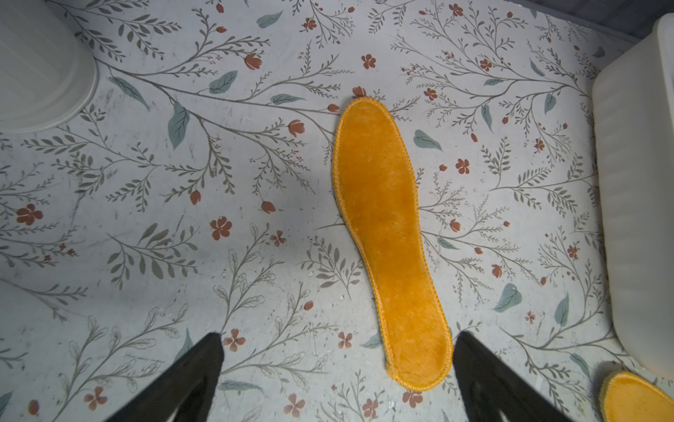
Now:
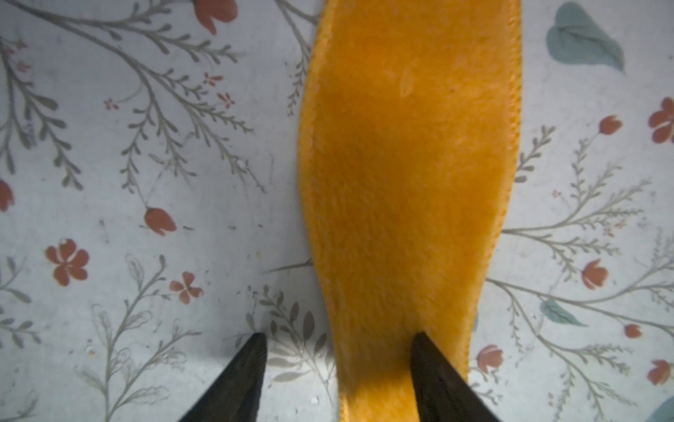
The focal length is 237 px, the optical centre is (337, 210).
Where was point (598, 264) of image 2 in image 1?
[455, 220]
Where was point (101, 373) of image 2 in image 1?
[228, 289]
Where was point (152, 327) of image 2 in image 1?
[259, 260]
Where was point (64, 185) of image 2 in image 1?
[226, 192]
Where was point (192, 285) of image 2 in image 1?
[281, 237]
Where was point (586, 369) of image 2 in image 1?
[465, 271]
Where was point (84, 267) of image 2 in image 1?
[228, 230]
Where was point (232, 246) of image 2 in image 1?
[300, 217]
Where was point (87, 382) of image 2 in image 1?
[219, 295]
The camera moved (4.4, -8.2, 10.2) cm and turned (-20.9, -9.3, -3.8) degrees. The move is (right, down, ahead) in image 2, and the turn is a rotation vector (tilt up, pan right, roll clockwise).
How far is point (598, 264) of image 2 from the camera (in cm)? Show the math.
Same point in image 1: (455, 220)
Lens distortion: small
With the camera's turn undone = (455, 220) rotated by (20.9, 9.3, 3.8) degrees = (518, 138)
Shift in y = 138 − 264 = -126 px
Pixels from centre = 138 − 210 = -72 px
Depth = (focal length × move down − pixels from centre × move ahead) ÷ shift = (237 × (-8.2) − (-72) × 10.2) ÷ (-126) = (-1943.4 − (-734.4)) ÷ (-126) = -1209 ÷ (-126) = 9.6 cm
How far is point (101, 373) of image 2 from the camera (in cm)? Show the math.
Same point in image 1: (228, 289)
Lens distortion: small, but non-square pixels can throw off triangulation
Depth ≈ 9.8 cm
